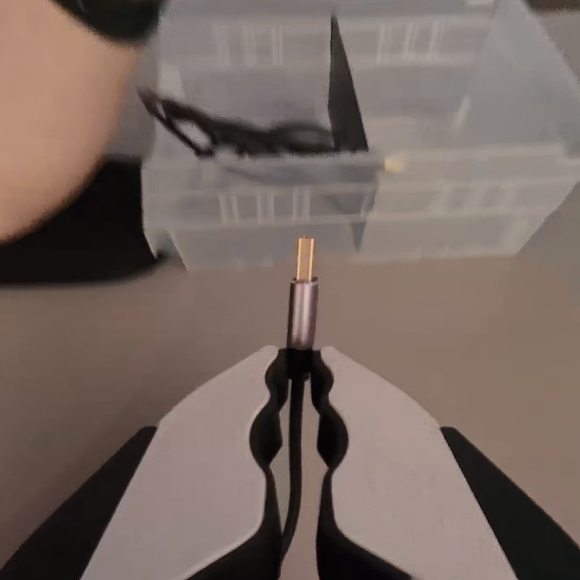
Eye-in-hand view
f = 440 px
Does point (500,42) appear closer to the camera than point (105,338) in this picture? True or false?
false
Which of point (248,478) and point (50,129) is at the front, depth-wise?
point (248,478)
Say how far point (105,338) is from point (500,42). Report lengths in millimeters.
397 millimetres
Which is the far one, point (510,131) or point (194,103)?
point (194,103)
Point (50,129) to point (248,478), how far (millimeters)?
267 millimetres
